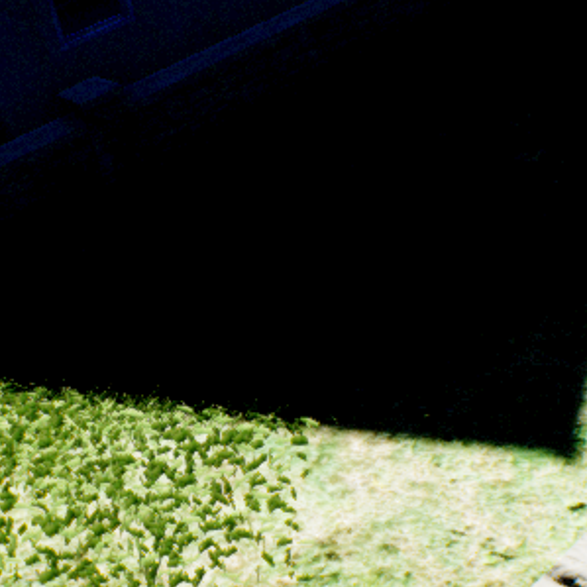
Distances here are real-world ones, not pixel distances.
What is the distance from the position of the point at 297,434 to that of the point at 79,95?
147 inches

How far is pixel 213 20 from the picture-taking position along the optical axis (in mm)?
8812

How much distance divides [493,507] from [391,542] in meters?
0.55

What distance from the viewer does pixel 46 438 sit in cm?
366

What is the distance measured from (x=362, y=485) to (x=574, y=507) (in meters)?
0.99

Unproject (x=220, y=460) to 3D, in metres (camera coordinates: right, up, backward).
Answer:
(-0.42, -0.97, -3.52)

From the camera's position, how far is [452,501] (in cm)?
330

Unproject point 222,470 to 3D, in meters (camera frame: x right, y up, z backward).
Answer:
(-0.40, -1.01, -3.44)

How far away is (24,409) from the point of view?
3885mm

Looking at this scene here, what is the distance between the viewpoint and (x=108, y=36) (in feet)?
25.6

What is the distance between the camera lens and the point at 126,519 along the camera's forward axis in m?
3.25

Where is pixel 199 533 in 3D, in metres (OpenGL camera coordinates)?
(-0.50, -1.28, -3.17)

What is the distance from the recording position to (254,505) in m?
3.26

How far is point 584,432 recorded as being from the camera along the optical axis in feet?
11.9

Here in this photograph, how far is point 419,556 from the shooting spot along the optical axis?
305cm

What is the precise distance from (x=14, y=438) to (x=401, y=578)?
2.44m

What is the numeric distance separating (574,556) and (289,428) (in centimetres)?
152
